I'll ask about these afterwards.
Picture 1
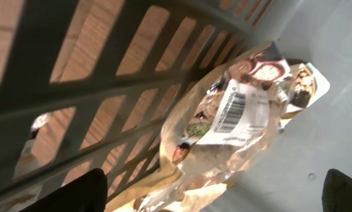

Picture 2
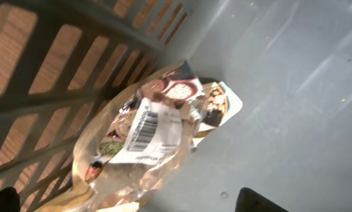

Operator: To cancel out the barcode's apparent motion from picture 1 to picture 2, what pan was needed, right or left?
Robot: left
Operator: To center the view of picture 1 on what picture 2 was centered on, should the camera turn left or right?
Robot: right
